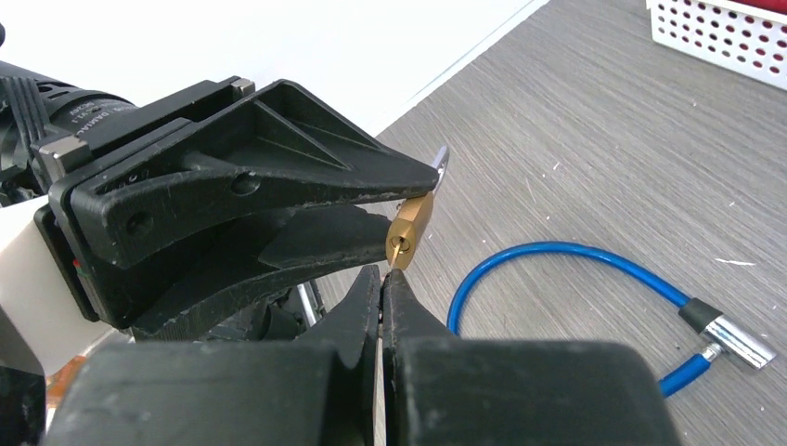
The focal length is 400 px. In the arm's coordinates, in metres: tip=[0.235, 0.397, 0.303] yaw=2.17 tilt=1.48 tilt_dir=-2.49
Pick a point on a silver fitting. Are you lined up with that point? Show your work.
Silver fitting: at (739, 343)
Spot straight below the gripper: (533, 404)
Error right in the picture ≈ 0.158 m
Error up in the picture ≈ 0.024 m
Picture right, in the arm's axes = (cos(yaw), sin(yaw)) = (cos(2.17), sin(2.17)) = (-0.564, 0.826)
Picture up, in the arm's axes = (-sin(yaw), cos(yaw)) = (-0.826, -0.564)
Move = error right × picture right + error up × picture up = 0.158 × (-0.564, 0.826) + 0.024 × (-0.826, -0.564) = (-0.109, 0.117) m
New position = tip + move = (0.235, 0.397) + (-0.109, 0.117) = (0.126, 0.514) m
Length of the move = √((-0.109)² + 0.117²) = 0.160 m
Lined up (within 0.02 m)? 0.160 ≥ 0.02, so no
